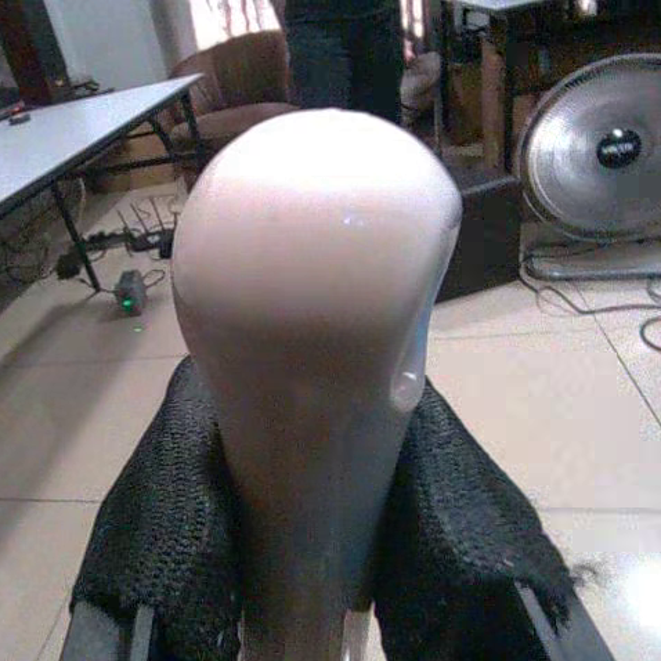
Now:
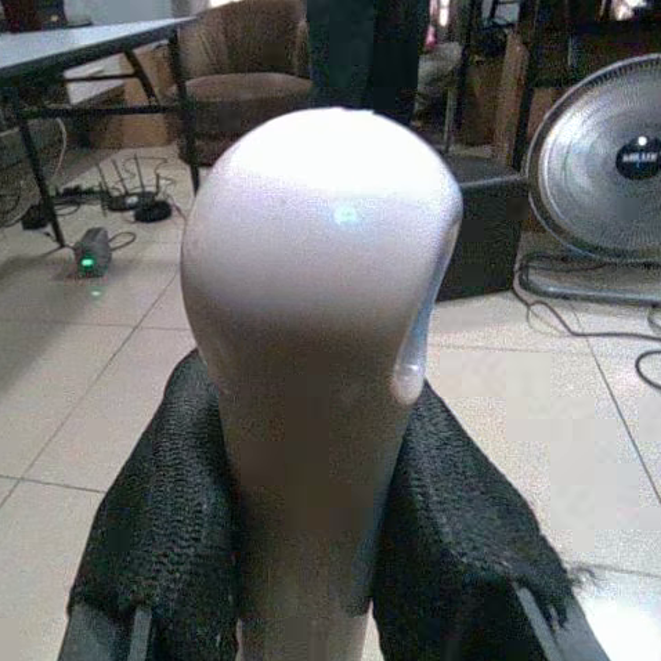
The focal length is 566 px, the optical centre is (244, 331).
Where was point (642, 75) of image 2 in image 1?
[610, 76]
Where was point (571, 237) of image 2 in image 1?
[565, 224]
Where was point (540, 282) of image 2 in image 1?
[545, 269]
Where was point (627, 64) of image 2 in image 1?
[594, 68]
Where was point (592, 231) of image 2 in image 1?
[583, 216]
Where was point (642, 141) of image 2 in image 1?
[618, 134]
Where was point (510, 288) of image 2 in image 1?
[517, 277]
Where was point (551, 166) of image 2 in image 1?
[539, 162]
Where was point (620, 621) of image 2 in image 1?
[652, 554]
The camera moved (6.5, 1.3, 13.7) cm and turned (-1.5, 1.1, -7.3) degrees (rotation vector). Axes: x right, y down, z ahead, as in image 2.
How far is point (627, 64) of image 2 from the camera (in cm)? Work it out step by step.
In image 1: (594, 68)
Lens distortion: small
With the camera's turn undone = (594, 68) rotated by (1.5, -1.1, 7.3) degrees = (614, 99)
Disparity in y = 99 − 64 = 35 px
Pixels from centre = 99 − 331 = -232 px
Depth = (focal length × move down − pixels from centre × move ahead) ÷ disparity = (566 × 1.3 − (-232) × 13.7) ÷ 35 = (735.8 − (-3178.4)) ÷ 35 = 3914.2 ÷ 35 = 111.8 cm
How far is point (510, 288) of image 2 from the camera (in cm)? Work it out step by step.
In image 1: (517, 277)
Lens distortion: small
With the camera's turn undone = (517, 277) rotated by (1.5, -1.1, 7.3) degrees = (510, 297)
Disparity in y = 297 − 288 = 9 px, too small to triangulate
Estimated depth ≈ 132.5 cm
